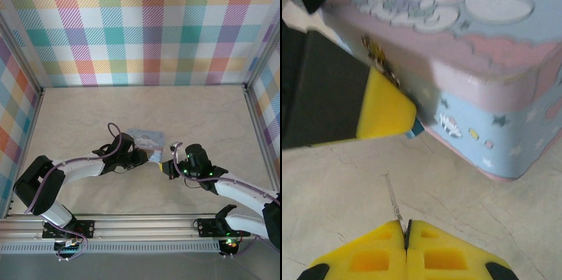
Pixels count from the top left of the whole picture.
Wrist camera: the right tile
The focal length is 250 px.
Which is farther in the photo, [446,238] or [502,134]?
[502,134]

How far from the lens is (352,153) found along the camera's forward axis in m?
0.27

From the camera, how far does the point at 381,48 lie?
0.13 meters

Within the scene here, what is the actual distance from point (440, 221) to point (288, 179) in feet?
0.72

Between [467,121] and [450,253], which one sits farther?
[467,121]

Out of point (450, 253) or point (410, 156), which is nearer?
point (450, 253)

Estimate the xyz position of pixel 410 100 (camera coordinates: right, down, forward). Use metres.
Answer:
(-0.007, -0.024, 0.154)

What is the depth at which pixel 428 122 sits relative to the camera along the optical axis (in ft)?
0.52

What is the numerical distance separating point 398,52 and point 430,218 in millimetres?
129

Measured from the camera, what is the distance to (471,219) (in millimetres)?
180

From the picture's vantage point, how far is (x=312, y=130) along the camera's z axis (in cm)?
11.4

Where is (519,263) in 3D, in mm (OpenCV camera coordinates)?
(60, 76, 156)

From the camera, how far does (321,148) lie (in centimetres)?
29.4

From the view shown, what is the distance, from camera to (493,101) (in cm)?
9.3

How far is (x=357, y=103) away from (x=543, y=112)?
0.08 meters

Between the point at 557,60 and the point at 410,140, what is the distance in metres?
0.16

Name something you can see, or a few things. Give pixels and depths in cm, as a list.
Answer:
- pastel cartoon tin (506, 84): 8.4 cm
- padlock (417, 128): 15.5 cm
- key (393, 195): 21.8 cm

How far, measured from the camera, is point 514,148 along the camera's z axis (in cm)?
12.0
